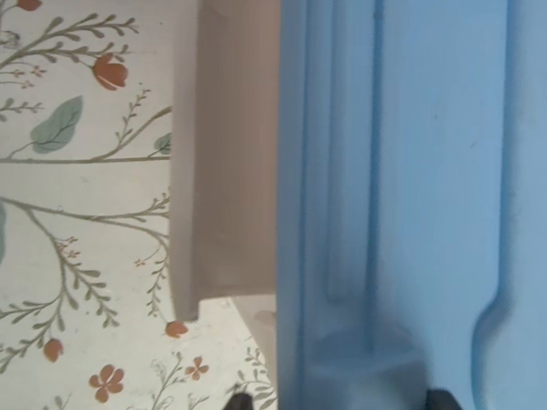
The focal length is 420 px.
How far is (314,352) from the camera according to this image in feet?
0.274

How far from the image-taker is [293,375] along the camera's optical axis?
82 mm

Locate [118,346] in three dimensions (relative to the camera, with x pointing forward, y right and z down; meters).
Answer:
(0.244, -0.078, 0.069)

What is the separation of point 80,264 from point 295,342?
0.180 metres

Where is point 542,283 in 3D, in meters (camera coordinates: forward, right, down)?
(0.111, 0.077, 0.021)

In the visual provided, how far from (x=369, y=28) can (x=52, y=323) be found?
0.213 meters

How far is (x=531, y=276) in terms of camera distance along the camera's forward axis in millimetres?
109

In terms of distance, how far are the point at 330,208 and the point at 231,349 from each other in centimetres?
20.2

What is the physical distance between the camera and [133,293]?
24.4cm

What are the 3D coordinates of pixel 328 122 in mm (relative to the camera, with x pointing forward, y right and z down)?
(83, 11, -16)

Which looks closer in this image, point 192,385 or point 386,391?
point 386,391

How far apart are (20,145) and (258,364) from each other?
171 mm

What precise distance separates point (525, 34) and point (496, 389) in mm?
90

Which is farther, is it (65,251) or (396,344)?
(65,251)

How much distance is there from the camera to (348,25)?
0.273ft

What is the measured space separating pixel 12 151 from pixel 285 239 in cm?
18.5

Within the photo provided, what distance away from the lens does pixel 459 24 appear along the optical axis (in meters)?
0.093

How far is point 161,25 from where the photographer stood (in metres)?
0.237

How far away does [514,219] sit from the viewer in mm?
105

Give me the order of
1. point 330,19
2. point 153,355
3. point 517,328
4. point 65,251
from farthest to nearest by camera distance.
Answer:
point 153,355 > point 65,251 > point 517,328 > point 330,19

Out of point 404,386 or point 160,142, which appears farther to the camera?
point 160,142

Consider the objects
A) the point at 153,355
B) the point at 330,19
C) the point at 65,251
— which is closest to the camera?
the point at 330,19

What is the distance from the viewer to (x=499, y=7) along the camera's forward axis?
97 millimetres
